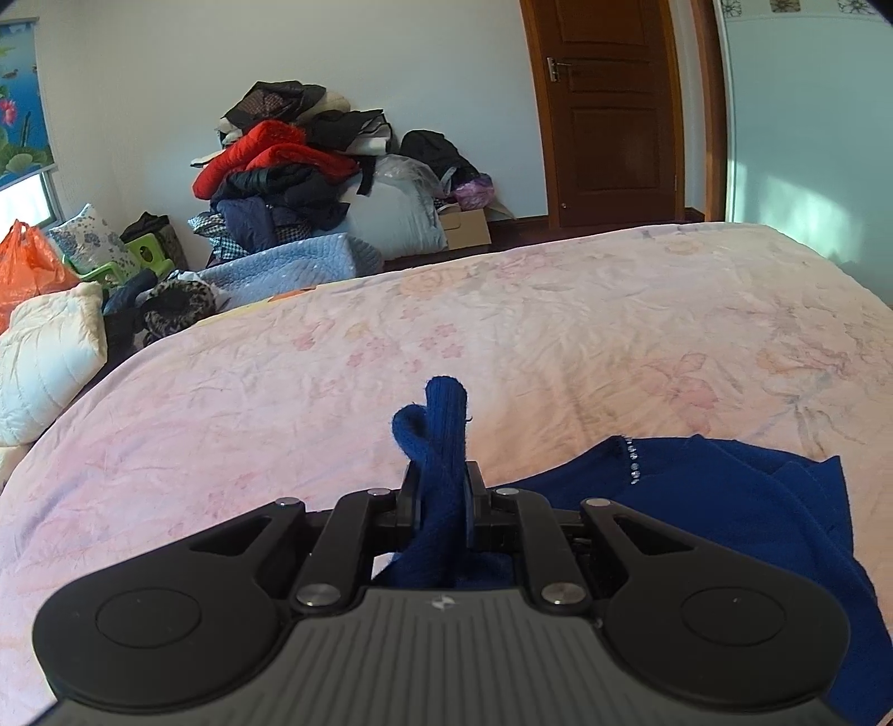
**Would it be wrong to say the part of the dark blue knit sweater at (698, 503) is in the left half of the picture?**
Yes.

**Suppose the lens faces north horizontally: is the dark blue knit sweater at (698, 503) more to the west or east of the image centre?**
East.

